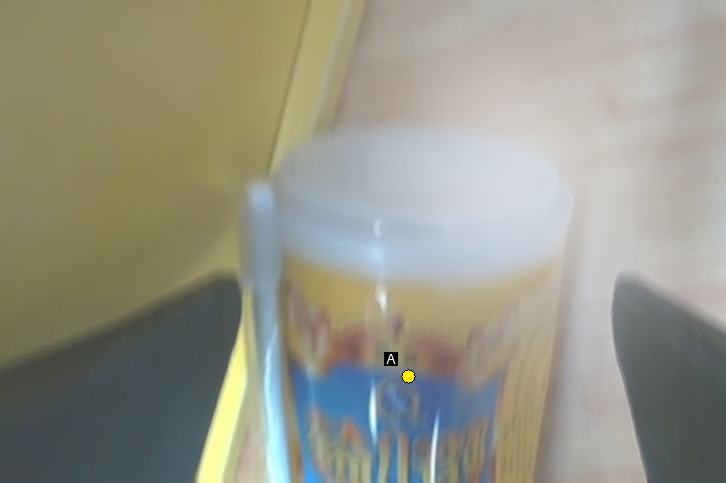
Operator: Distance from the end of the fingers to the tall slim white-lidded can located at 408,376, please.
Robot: ~33 mm
